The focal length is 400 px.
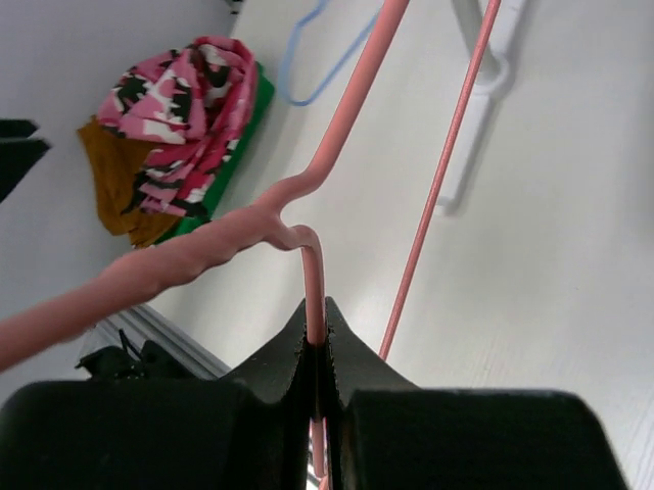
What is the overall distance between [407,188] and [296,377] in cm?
48.9

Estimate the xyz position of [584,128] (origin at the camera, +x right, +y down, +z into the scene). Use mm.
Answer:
(288, -135, 443)

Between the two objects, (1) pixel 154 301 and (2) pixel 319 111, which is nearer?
(2) pixel 319 111

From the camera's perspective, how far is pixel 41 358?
2.717 feet

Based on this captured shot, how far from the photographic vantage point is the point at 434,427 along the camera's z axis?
3.2 cm

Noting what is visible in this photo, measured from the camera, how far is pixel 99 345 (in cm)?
85.5

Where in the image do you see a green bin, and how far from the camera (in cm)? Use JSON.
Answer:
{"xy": [245, 109], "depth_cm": 62.6}

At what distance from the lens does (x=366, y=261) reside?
1.823 feet

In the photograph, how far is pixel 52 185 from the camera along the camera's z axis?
2.468 feet

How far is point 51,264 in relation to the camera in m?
0.795

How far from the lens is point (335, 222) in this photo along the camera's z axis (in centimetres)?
59.6

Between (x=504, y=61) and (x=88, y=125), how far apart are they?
71.0cm

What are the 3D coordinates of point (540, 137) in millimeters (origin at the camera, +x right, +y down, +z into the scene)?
(250, -131, 466)

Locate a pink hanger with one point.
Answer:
(347,101)

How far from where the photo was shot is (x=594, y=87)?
0.445 meters

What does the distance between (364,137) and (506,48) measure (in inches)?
8.45

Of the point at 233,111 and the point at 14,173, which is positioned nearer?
the point at 14,173

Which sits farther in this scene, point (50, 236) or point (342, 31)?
point (50, 236)

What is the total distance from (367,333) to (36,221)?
66.2 centimetres
